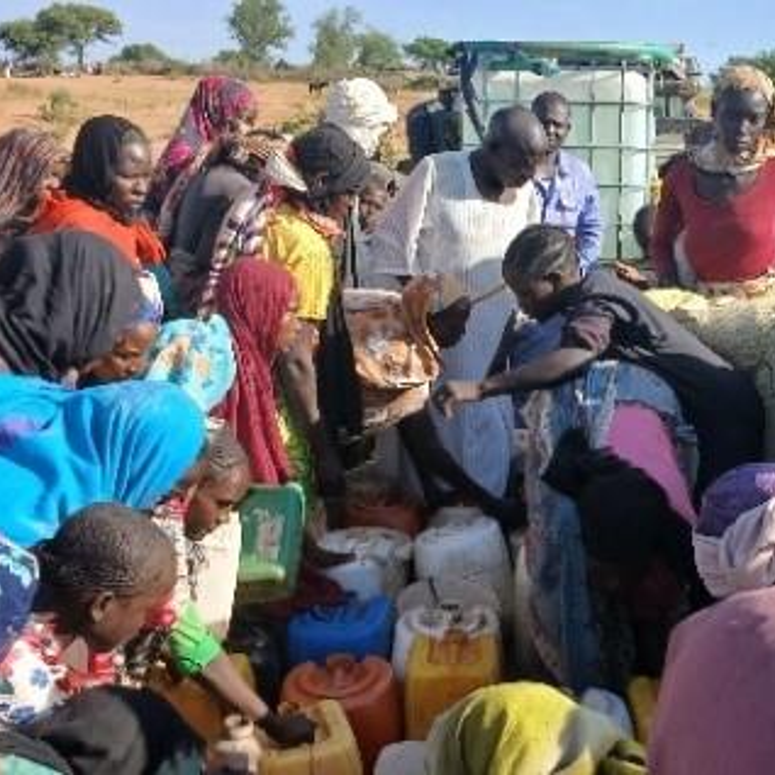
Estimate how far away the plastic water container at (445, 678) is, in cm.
391.6
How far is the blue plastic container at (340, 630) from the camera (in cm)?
423.4
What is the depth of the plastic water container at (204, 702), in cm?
371.5
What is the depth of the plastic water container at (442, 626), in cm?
412.1
